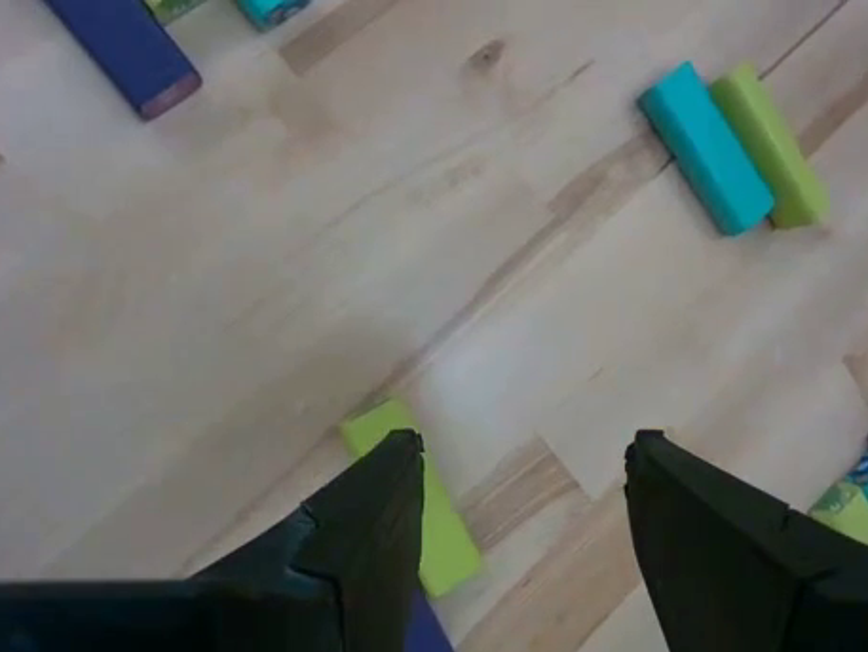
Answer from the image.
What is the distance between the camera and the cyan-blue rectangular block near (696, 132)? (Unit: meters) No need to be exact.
I'd say 0.26 m.
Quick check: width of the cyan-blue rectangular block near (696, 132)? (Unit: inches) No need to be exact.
About 1 in across.
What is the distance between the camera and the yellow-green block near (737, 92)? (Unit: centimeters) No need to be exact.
Looks like 26 cm.
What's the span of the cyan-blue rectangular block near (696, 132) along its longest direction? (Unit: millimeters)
I make the cyan-blue rectangular block near (696, 132) about 75 mm.
